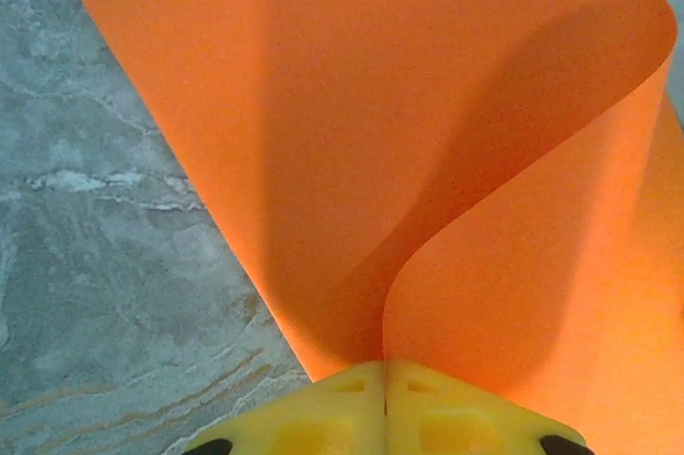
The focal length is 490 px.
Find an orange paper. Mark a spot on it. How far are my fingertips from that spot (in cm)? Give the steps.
Where the fingertips would meet: pixel (382, 388), depth ≈ 9.3 cm
Orange paper: pixel (403, 101), depth ≈ 9.4 cm
Ahead = object depth - fingertip depth = 9.4 - 9.3 = 0.1 cm
Right of the fingertips ≈ 0.4 cm
Down from the fingertips ≈ -5.5 cm
Straight-line distance = √(ahead² + right² + down²) = √(0.1² + 0.4² + (-5.5)²) = 5.5 cm
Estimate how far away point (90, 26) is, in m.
0.08
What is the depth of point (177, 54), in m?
0.08
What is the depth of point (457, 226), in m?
0.10
